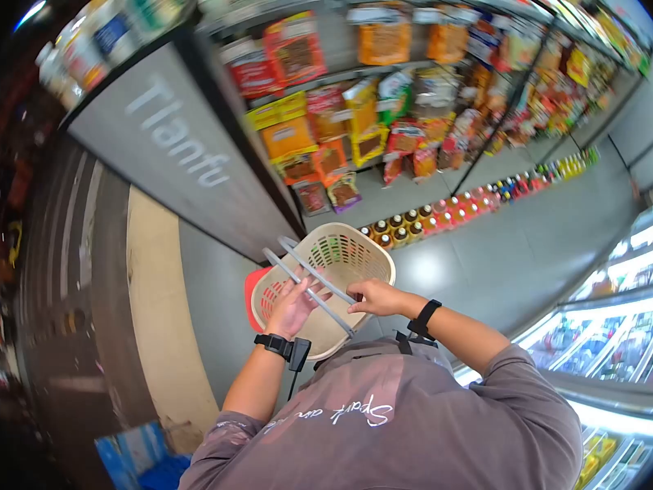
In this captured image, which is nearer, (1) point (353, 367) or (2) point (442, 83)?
(1) point (353, 367)

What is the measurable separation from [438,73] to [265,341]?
1050 millimetres

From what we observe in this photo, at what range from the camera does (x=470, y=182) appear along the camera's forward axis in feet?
4.286

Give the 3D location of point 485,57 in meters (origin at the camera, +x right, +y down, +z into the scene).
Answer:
(0.622, -0.744, 0.632)

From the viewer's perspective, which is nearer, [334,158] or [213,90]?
[213,90]

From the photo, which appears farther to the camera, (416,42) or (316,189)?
(316,189)

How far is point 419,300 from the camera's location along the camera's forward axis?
1.459 feet

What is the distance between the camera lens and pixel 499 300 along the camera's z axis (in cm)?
212.5

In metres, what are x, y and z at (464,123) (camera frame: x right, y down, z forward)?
(0.730, -0.650, 1.073)

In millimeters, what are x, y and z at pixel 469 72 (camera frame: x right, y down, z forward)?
(635, -777, 790)

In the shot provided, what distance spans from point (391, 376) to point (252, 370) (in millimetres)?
250

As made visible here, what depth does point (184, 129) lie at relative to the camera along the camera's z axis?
427mm

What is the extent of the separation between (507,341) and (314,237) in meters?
0.623

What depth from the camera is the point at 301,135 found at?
91.5 centimetres

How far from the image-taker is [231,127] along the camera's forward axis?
1.618ft

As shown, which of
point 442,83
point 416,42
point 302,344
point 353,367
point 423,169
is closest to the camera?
point 353,367

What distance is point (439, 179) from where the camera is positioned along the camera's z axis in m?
1.407

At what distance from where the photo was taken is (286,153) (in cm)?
98.6

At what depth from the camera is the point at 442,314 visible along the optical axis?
41.6 cm

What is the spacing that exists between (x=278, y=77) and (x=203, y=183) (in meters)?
0.373

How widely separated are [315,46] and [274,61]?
0.433 feet

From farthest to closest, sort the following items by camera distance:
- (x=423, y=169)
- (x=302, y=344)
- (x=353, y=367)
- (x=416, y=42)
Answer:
(x=423, y=169), (x=416, y=42), (x=302, y=344), (x=353, y=367)

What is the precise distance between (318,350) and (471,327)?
2.017 ft
